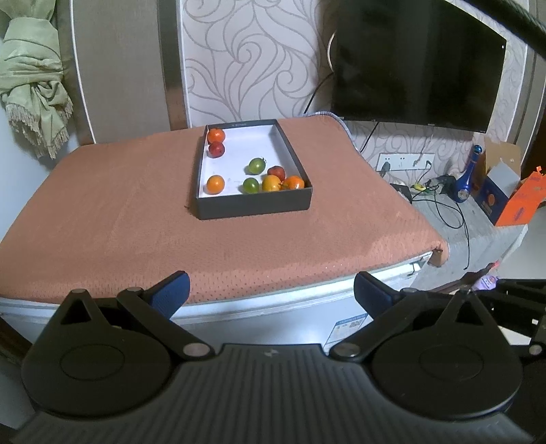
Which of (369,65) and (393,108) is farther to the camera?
(393,108)

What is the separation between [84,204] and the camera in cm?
40.3

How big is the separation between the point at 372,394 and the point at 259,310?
29.5cm

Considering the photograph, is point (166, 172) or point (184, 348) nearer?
point (184, 348)

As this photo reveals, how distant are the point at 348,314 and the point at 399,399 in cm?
39.0

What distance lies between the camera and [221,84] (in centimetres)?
71.1

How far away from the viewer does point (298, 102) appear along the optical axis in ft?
2.615

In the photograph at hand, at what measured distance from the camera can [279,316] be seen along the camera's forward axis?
1.124 ft

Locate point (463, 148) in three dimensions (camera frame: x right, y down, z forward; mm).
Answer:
(1034, -365, 1065)

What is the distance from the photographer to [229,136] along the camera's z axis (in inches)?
23.32

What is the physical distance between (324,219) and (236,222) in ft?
0.426

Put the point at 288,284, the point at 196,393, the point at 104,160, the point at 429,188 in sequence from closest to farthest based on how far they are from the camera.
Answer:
1. the point at 196,393
2. the point at 288,284
3. the point at 104,160
4. the point at 429,188

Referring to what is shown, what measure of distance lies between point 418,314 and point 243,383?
64 millimetres

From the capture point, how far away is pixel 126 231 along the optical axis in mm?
349

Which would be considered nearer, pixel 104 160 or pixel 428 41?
pixel 104 160

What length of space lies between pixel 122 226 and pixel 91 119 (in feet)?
1.752

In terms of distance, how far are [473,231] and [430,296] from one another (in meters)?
1.179

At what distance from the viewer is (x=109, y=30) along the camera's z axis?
46.2 cm

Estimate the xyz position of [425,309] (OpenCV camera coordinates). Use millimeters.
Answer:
(55, 34, 75)

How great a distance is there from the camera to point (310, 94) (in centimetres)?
78.4

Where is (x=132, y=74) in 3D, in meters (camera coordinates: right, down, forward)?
(-0.406, -0.408, 0.574)

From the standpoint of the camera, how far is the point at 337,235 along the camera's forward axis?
0.345m

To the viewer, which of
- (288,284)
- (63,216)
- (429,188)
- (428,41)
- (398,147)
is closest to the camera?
(288,284)
